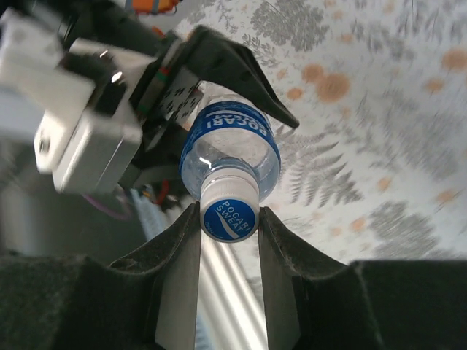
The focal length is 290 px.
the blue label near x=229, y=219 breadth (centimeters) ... 2.4
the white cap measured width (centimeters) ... 2.7
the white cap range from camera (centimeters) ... 12.9
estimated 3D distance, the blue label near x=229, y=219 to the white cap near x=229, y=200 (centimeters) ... 0.9
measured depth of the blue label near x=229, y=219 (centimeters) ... 13.3
